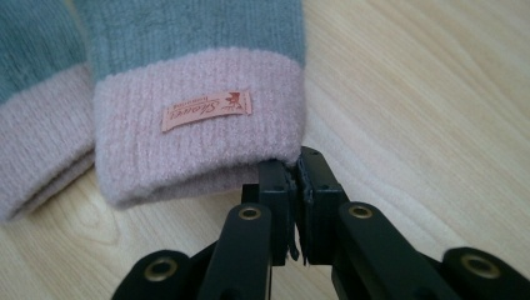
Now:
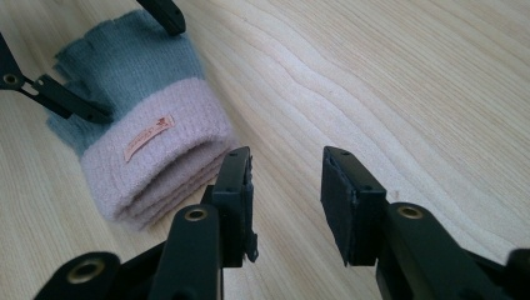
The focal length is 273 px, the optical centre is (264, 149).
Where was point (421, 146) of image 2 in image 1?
[330, 108]
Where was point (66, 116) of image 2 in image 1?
moved
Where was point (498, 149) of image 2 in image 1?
[397, 107]
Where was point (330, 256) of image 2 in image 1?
hidden
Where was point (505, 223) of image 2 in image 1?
[402, 175]
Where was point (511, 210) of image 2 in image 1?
[407, 163]
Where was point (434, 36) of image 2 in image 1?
[341, 0]
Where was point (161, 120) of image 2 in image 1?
moved
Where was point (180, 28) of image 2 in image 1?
moved
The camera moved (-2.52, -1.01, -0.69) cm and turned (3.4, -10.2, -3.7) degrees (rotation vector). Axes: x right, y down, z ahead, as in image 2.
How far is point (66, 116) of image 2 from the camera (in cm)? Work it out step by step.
Match in image 1: it moved, so can't triangulate
Estimated depth ≈ 16.4 cm
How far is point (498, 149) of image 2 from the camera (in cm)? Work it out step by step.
Match in image 1: (397, 107)
Lens distortion: small
With the camera's turn undone = (397, 107) rotated by (-3.4, 10.2, 3.7) degrees = (465, 131)
Disparity in x = 465 − 498 = -33 px
Pixels from centre = 465 − 264 = 201 px
Depth = (focal length × move right − pixels from centre × move ahead) / disparity = (273 × (-2.52) − 201 × (-0.69)) / (-33) = (-687.96 − (-138.69)) / (-33) = -549.27 / (-33) = 16.6 cm
